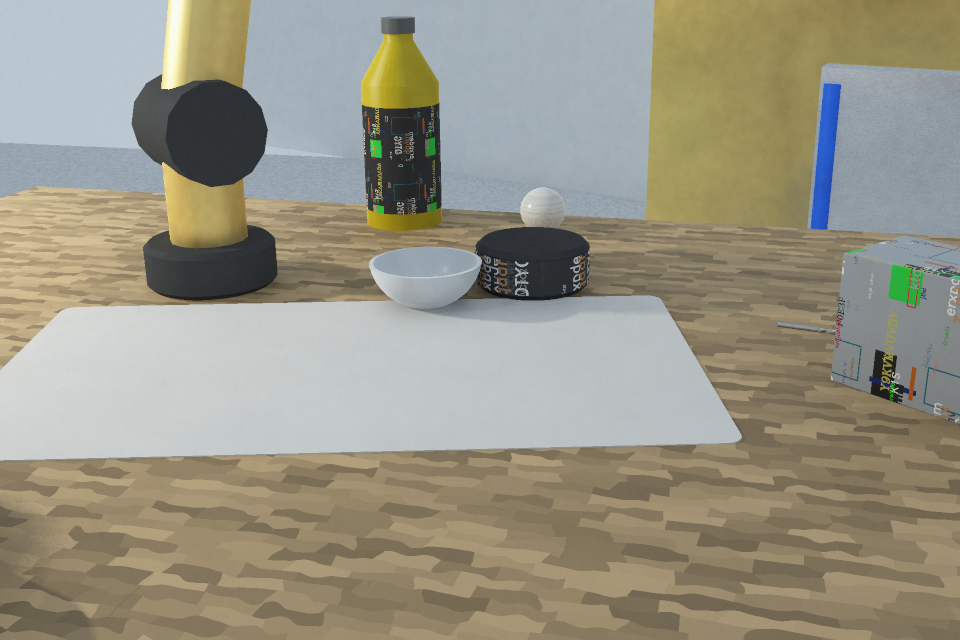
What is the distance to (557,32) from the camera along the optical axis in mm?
4592

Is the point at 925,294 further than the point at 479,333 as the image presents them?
No

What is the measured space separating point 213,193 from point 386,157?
20.9 centimetres

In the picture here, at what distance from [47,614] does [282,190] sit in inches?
176.97

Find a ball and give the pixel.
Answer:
[542,208]

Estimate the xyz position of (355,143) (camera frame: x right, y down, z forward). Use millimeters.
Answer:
(-619, -878, 5458)

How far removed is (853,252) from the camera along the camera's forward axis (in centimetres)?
62.2

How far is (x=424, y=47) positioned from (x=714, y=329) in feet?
14.762

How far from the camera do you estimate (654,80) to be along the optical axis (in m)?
2.125

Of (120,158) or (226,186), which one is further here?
(120,158)

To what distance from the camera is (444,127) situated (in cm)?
509.2

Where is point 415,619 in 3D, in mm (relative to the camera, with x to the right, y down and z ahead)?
(-25, 117, 427)

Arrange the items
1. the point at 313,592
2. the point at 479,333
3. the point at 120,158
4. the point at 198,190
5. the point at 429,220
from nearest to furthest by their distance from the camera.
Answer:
the point at 313,592
the point at 479,333
the point at 198,190
the point at 429,220
the point at 120,158

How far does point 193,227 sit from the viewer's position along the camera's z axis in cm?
80.5

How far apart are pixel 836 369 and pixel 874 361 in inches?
1.05

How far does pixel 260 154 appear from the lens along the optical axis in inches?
31.41

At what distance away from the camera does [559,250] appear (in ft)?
2.592

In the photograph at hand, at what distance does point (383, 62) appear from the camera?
0.953 meters
